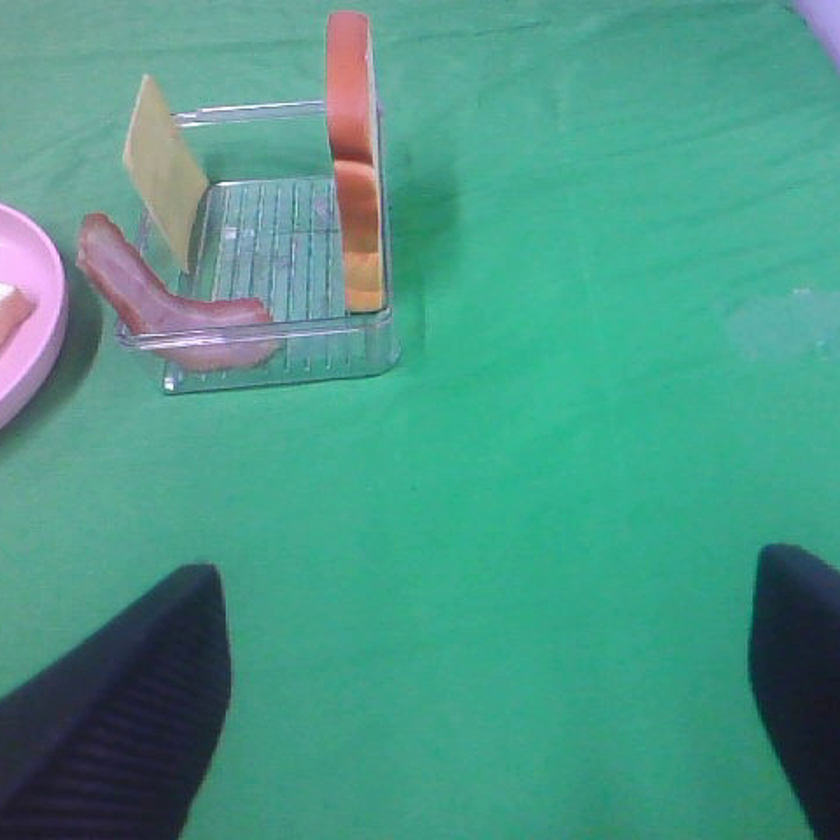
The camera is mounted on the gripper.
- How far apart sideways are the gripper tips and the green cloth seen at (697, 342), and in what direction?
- right: 12.5 cm
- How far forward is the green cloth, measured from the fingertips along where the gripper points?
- about 34.4 cm
